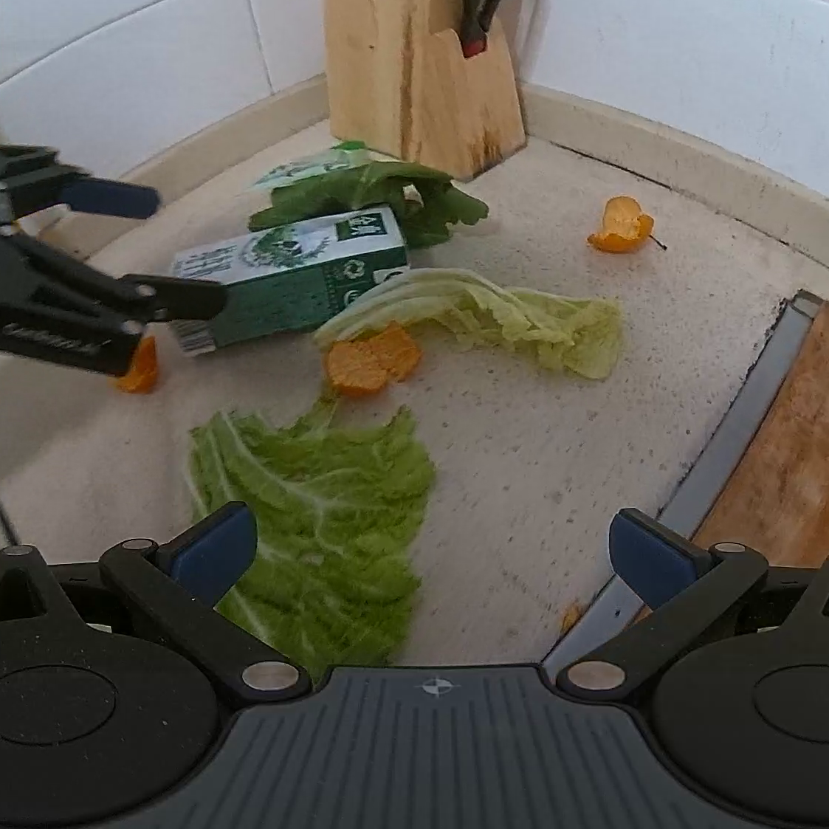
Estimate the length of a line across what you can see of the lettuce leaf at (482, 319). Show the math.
Physical size ≈ 13.1 cm
Endpoints: (351, 304), (621, 335)
Size in the image = √((621 − 351)² + (335 − 304)²) = 272 px
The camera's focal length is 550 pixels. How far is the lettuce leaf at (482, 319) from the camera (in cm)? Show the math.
Distance = focal length × physical size / size in the image = 550 × 13.1 / 272 = 26.5 cm
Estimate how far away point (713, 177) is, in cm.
31.2
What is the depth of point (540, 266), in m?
0.30
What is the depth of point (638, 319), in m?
0.27
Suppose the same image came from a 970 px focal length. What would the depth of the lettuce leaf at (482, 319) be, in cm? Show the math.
Distance = focal length × physical size / size in the image = 970 × 13.1 / 272 = 46.7 cm
